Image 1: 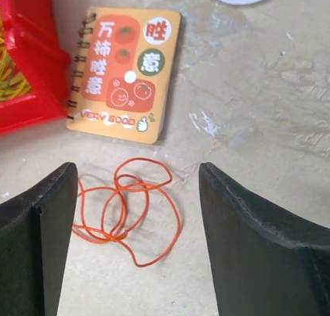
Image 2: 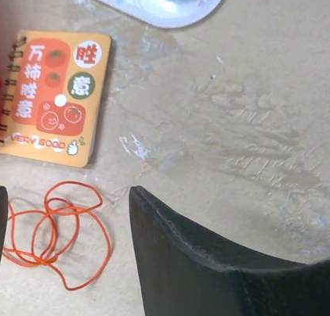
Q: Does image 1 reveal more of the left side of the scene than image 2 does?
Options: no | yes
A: yes
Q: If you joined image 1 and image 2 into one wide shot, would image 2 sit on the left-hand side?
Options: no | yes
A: no
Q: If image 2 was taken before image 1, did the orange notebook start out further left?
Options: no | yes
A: yes
